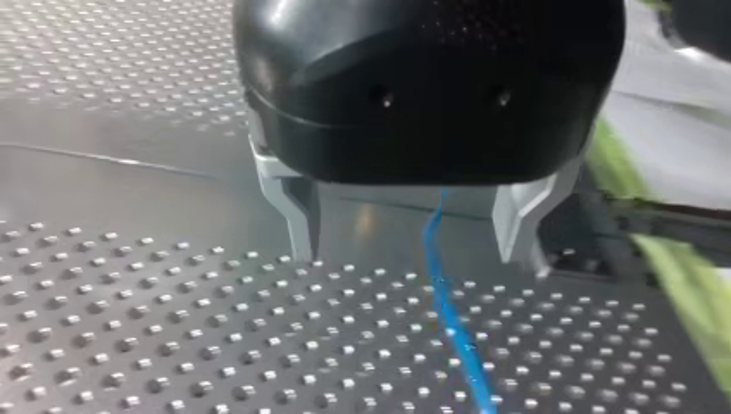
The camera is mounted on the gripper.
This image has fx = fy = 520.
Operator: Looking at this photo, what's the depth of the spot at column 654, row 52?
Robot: Approximately 0.783 meters.
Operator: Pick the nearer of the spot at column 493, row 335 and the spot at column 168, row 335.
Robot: The spot at column 168, row 335.
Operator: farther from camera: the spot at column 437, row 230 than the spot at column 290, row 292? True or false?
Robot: True.
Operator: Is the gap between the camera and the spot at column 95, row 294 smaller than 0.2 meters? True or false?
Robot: False.
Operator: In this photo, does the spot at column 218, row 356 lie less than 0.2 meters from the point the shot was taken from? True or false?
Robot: False.
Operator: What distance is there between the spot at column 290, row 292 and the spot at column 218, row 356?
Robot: Approximately 0.056 meters.
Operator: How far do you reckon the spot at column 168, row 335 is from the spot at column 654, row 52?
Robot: Approximately 0.799 meters.
